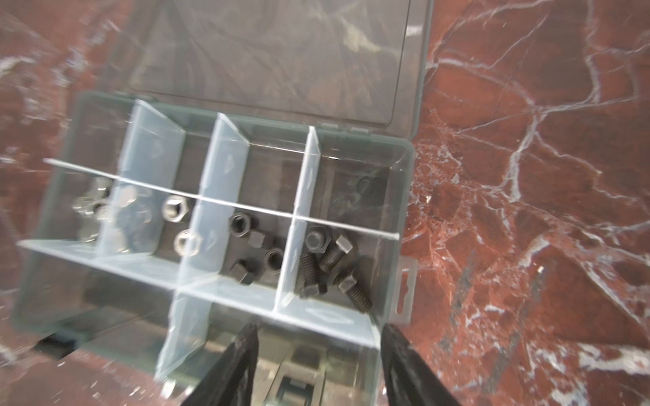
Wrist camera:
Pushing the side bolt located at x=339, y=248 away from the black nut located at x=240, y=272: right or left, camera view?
Right

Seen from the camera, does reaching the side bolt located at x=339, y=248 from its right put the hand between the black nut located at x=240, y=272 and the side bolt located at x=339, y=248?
No

